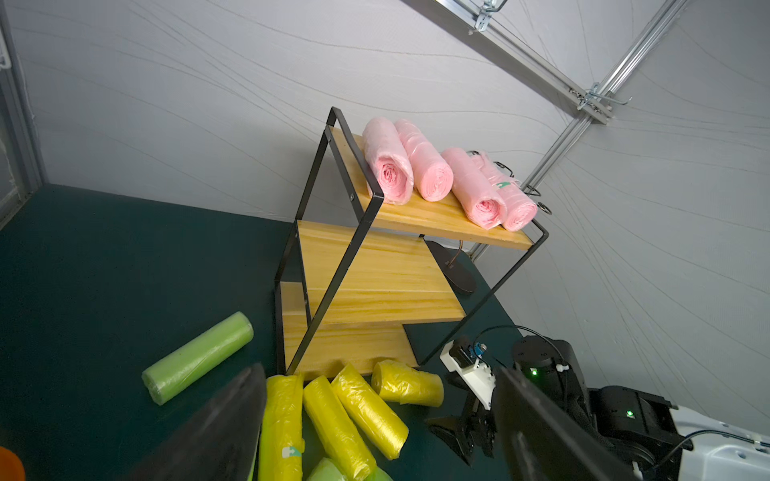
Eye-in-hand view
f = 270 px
If the aim is to nudge the pink roll seen at 434,177 so it ends up nearer the light green roll seen at 196,358, should the gripper contact the pink roll seen at 434,177 on its right or left side from the camera's perspective?
right
If this photo were flipped vertically, which side of the pink roll seen at 434,177 would the light green roll seen at 196,358 appear on, left or right?
left
